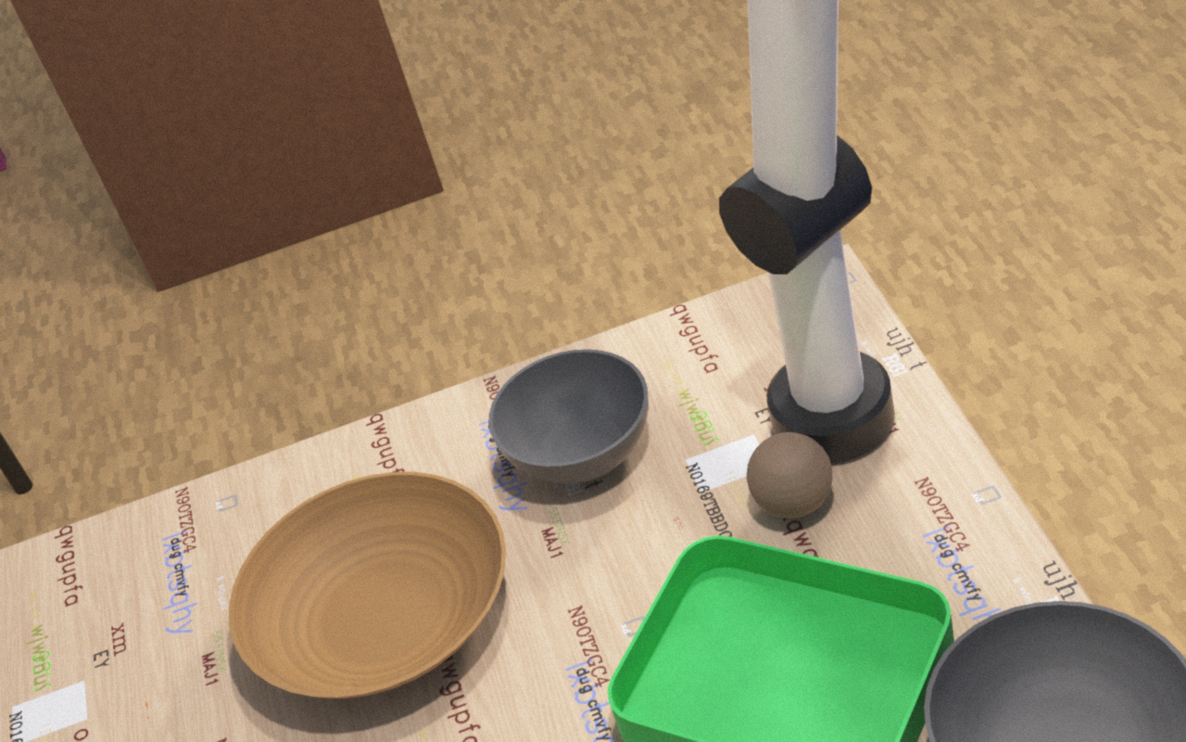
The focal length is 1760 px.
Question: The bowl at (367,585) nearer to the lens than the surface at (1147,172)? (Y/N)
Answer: Y

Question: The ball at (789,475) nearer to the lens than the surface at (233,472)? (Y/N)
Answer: Y

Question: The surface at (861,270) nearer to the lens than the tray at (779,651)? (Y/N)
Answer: N

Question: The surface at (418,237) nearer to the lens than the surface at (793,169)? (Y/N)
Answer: N

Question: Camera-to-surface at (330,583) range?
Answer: 122 centimetres

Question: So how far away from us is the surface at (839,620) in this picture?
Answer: 110 centimetres

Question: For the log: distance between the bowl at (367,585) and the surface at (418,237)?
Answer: 170 centimetres

